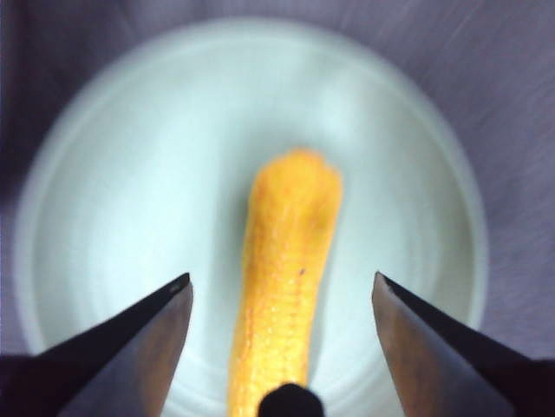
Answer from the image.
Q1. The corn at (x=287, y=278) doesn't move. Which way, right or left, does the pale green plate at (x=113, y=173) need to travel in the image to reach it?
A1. right

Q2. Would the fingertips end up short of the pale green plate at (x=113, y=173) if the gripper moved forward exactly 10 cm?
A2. nope

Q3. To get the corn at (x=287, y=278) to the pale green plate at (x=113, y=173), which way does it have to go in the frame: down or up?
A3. up

